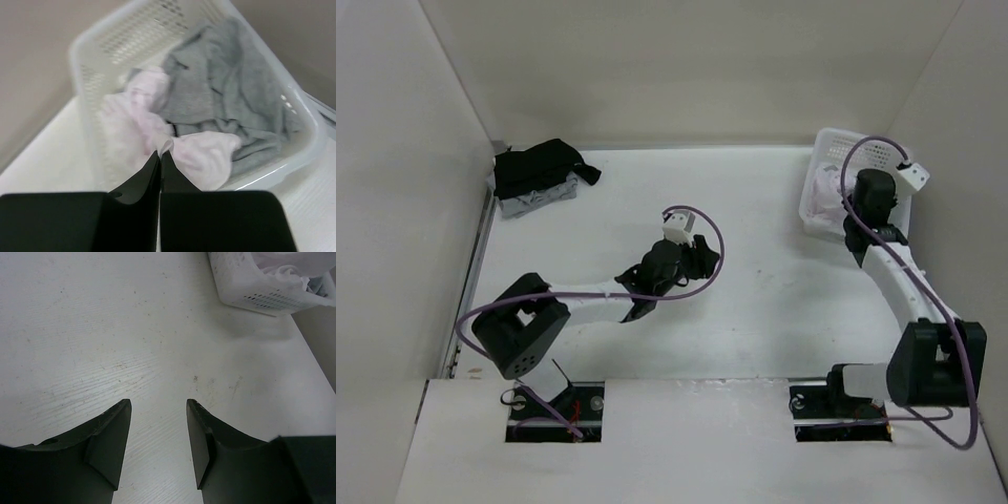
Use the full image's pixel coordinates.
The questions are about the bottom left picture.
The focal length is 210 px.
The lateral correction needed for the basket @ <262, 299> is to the right.
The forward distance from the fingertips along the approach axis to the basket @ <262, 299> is 26.7cm.
